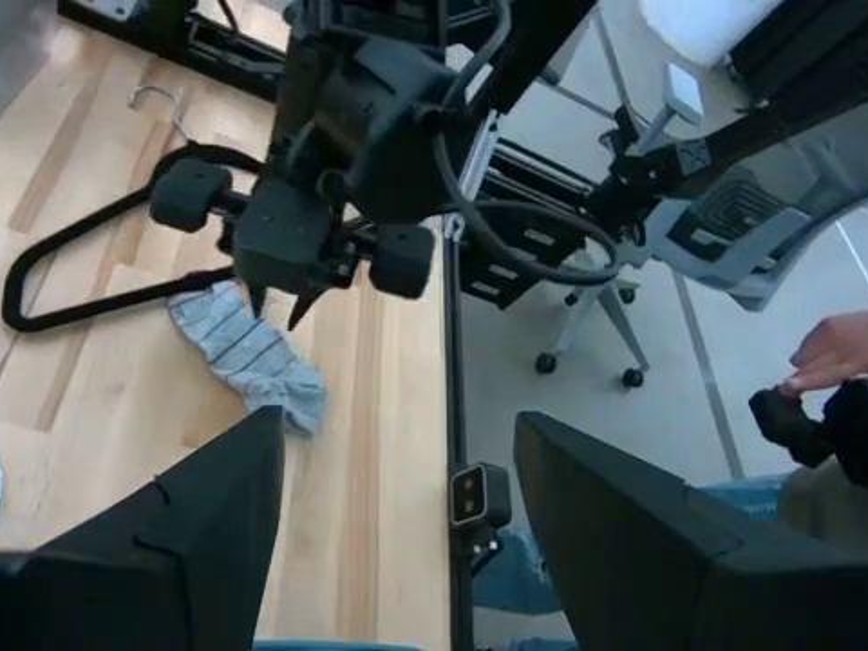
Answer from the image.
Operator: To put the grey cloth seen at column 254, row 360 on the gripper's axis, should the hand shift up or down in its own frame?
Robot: down
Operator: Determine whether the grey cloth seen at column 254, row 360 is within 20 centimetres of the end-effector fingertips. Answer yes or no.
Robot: no
